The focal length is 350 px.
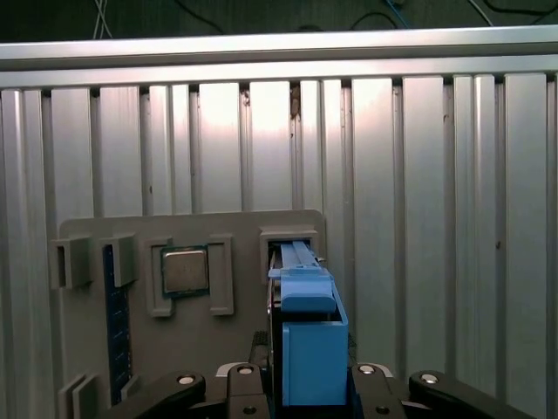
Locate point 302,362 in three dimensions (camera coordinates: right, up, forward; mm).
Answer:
(8, -48, 111)

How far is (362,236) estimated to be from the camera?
27.3 centimetres

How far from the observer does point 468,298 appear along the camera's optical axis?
0.273m

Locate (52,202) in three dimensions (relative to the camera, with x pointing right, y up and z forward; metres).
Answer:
(-0.182, 0.009, 0.279)

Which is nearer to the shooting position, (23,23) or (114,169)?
(114,169)

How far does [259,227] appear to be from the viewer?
265 mm

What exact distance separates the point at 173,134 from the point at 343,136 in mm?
136

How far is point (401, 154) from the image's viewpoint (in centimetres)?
27.3

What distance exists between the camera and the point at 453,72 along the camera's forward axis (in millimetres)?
268

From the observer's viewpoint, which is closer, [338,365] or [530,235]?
[338,365]

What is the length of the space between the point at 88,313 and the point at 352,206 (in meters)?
0.226

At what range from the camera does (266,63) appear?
27.2 cm

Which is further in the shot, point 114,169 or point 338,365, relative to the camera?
point 114,169

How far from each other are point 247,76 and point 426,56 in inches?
5.65

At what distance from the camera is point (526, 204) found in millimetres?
270

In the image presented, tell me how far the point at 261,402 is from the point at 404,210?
215 millimetres

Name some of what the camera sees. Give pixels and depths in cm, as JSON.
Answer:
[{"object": "blue stick", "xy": [114, 324], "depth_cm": 24.9}, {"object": "square chip", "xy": [185, 271], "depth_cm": 25.9}]

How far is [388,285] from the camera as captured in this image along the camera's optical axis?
27.3 centimetres
